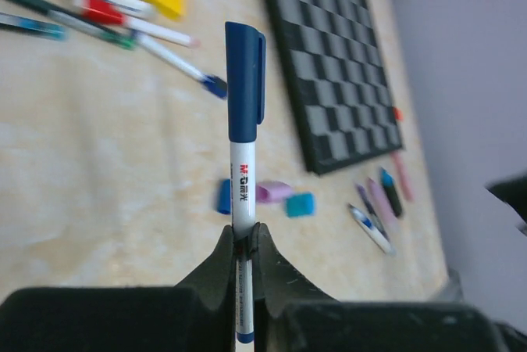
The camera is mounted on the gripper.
1. Can I get the width of the blue cap near x=245, y=41, in inches?
About 0.5in across.
2. Tell me the actual length of the blue cap near x=245, y=41. In inches, please.
Somewhere around 1.6in.
3. The white pen near x=362, y=219 and the blue cap near x=245, y=41: which is further from the camera?
The white pen is farther.
